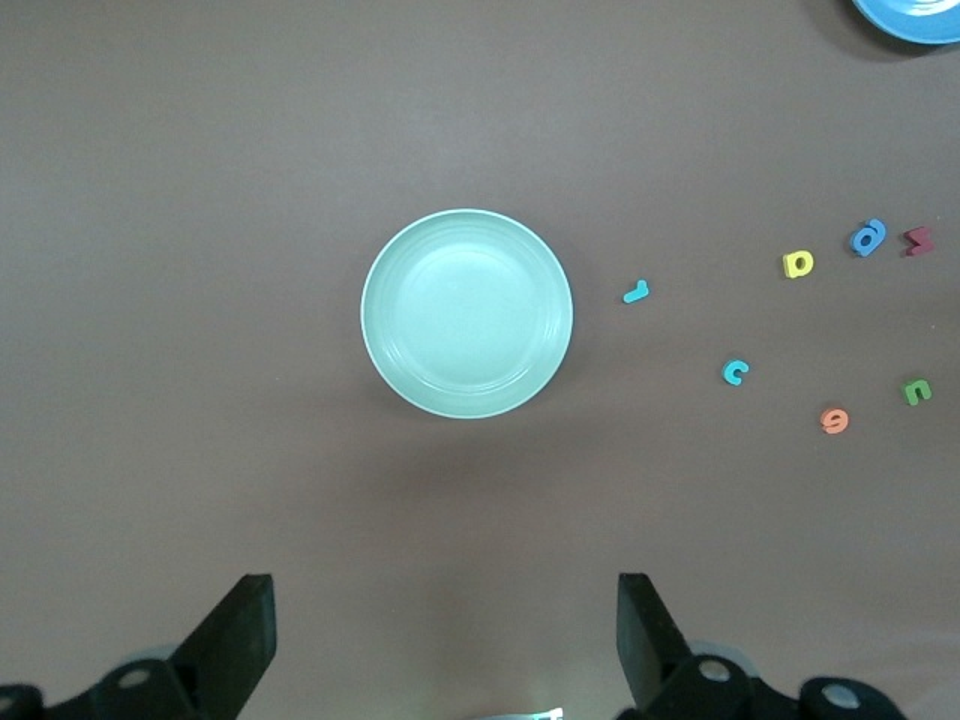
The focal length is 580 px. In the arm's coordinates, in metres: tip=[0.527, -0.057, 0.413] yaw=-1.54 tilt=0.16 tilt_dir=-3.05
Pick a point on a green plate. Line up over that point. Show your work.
Green plate: at (468, 303)
Going straight down, the gripper lands at: (469, 328)
Offset right in the image ≈ 0.000 m
Offset up in the image ≈ 0.024 m
Image right, in the arm's axes = (cos(yaw), sin(yaw)) = (cos(-1.54), sin(-1.54)) = (0.031, -1.000)
Image up, in the arm's axes = (-sin(yaw), cos(yaw)) = (1.000, 0.031)
Move = offset right × image right + offset up × image up = 0.000 × (0.031, -1.000) + 0.024 × (1.000, 0.031) = (0.024, 0.001) m
Goal = tip + move = (0.527, -0.057) + (0.024, 0.001) = (0.551, -0.056) m
Distance to move = √(0.024² + 0.001²) = 0.024 m
Lined up already (within 0.02 m)? 0.024 ≥ 0.02, so no
